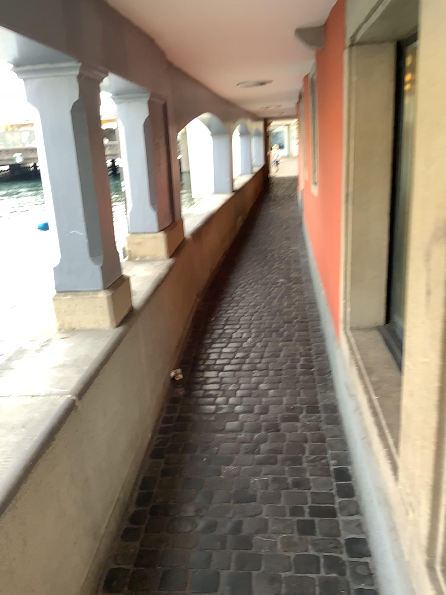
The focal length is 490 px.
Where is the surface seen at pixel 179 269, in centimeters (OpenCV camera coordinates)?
(-33, -16, 375)

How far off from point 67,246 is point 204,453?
1.21 meters

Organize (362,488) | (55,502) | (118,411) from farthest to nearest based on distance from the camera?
(118,411) > (362,488) > (55,502)

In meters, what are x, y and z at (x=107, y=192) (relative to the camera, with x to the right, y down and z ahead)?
(-0.54, -0.46, 2.30)

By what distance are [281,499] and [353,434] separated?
0.42 m

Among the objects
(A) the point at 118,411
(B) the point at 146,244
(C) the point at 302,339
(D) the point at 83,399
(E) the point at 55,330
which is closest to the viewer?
(D) the point at 83,399

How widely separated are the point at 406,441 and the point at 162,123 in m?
2.98

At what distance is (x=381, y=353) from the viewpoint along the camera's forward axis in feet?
7.40

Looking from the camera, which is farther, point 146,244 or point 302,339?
point 302,339

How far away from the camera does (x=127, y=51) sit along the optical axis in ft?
8.74

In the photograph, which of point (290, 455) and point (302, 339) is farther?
point (302, 339)

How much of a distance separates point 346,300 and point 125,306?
1.14 metres

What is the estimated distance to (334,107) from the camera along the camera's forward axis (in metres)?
2.74

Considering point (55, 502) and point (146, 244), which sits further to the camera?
point (146, 244)

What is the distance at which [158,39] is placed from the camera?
10.3 feet

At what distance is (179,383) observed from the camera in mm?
3215

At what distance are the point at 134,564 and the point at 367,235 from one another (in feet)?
5.83

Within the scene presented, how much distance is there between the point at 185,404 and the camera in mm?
2949

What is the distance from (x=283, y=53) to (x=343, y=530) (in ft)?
10.8

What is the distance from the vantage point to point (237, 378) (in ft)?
10.6

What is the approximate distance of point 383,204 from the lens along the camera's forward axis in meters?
2.40

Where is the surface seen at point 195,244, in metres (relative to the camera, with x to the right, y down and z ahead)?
(-0.24, -0.42, 4.46)

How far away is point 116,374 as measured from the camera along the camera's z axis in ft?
6.95
